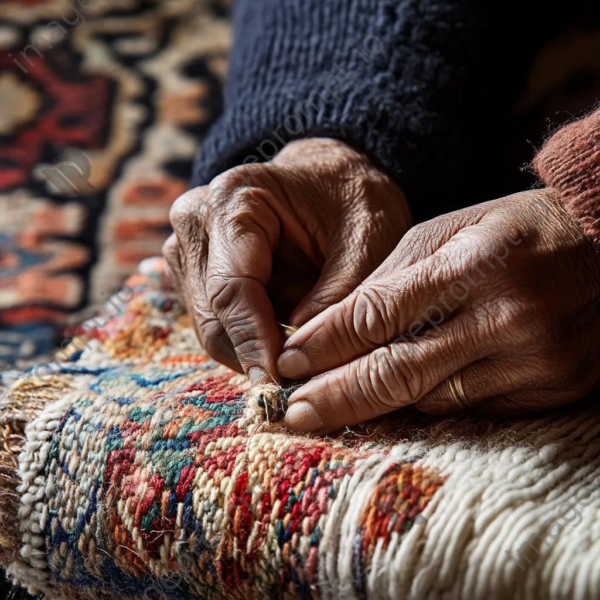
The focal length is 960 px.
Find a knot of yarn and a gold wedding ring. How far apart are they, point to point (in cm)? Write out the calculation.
Knot of yarn: at (271, 401), depth ≈ 34.3 cm
Gold wedding ring: at (457, 390), depth ≈ 33.8 cm
Difference across the image ≈ 6.6 cm
Depth difference = 34.3 − 33.8 = 0.5 cm
Distance = √(difference across the image² + depth difference²) = √(6.6² + 0.5²) = 6.6 cm
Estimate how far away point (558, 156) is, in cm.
34.2
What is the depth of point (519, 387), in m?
0.336
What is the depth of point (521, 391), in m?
0.340
